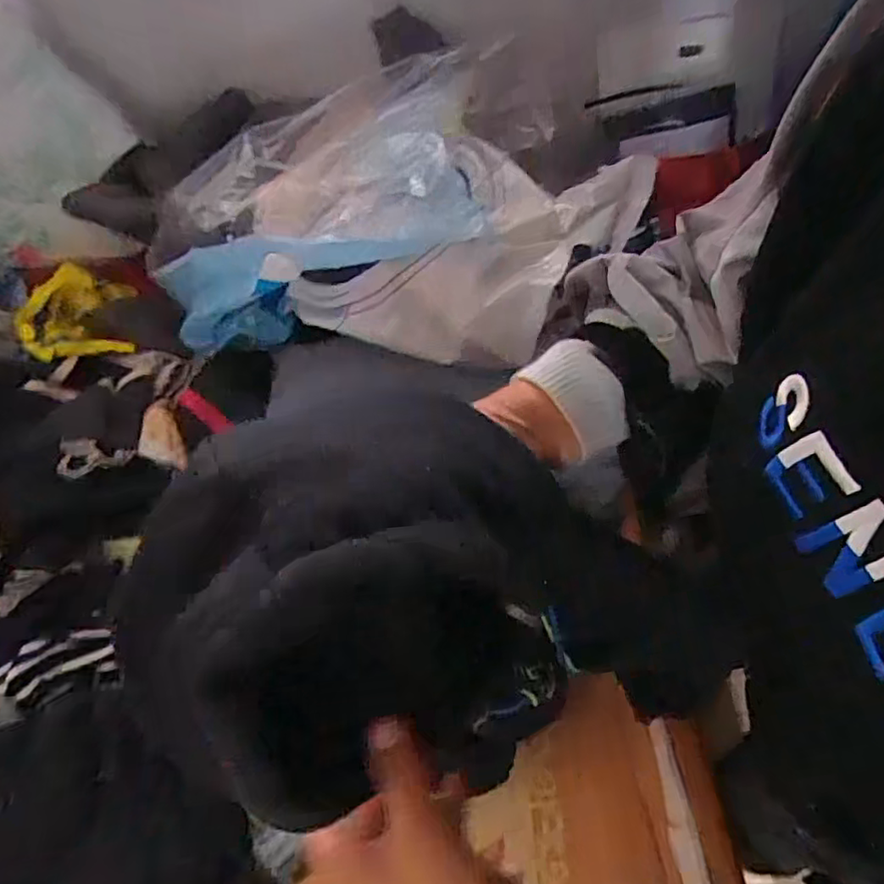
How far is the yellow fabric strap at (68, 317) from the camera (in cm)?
106.2
